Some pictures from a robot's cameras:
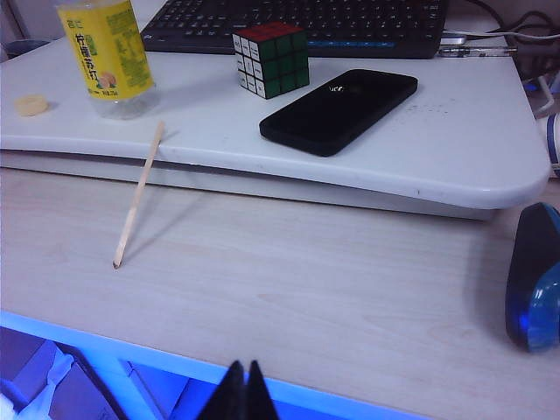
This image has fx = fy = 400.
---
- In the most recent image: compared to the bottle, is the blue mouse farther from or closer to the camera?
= closer
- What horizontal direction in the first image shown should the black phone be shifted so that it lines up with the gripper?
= left
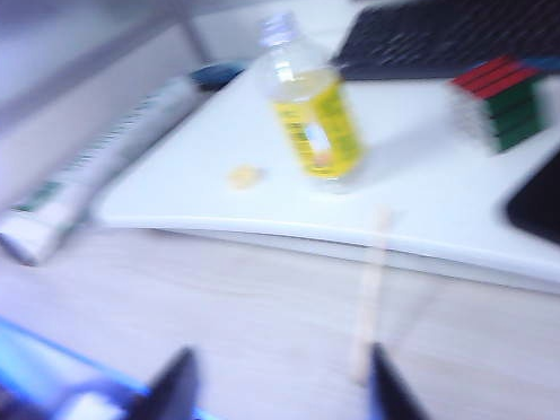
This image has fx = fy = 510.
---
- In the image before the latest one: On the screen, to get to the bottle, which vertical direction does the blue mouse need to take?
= up
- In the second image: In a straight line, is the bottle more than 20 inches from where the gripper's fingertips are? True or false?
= False
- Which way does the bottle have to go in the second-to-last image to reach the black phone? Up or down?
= down
